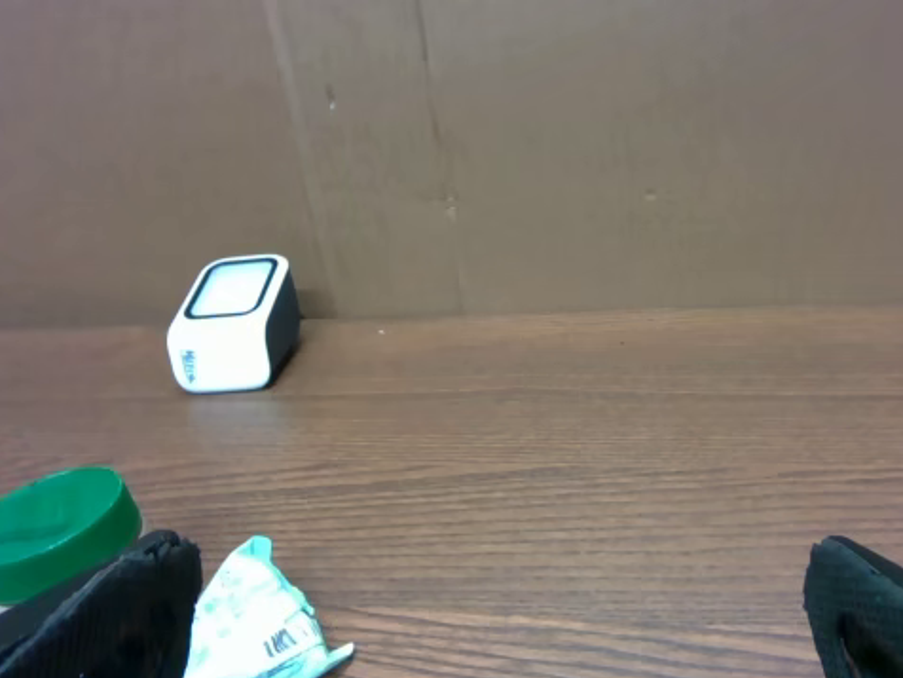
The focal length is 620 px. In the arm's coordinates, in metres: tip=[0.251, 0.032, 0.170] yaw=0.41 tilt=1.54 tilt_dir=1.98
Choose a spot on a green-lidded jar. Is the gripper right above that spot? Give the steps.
Green-lidded jar: pixel (61, 523)
Where the gripper would land: below the image
Offset right in the image ≈ -0.215 m
Offset up in the image ≈ 0.137 m
Image right, in the arm's axes = (cos(yaw), sin(yaw)) = (cos(0.41), sin(0.41)) = (0.917, 0.399)
Image up, in the arm's axes = (-sin(yaw), cos(yaw)) = (-0.399, 0.917)
Move = offset right * image right + offset up * image up = -0.215 * (0.917, 0.399) + 0.137 * (-0.399, 0.917) = (-0.252, 0.040) m
Goal = tip + move = (0.251, 0.032) + (-0.252, 0.040) = (-0.001, 0.072) m
Length of the move = sqrt((-0.252)^2 + 0.040^2) = 0.255 m
Lined up (within 0.02 m)? 0.255 >= 0.02, so no
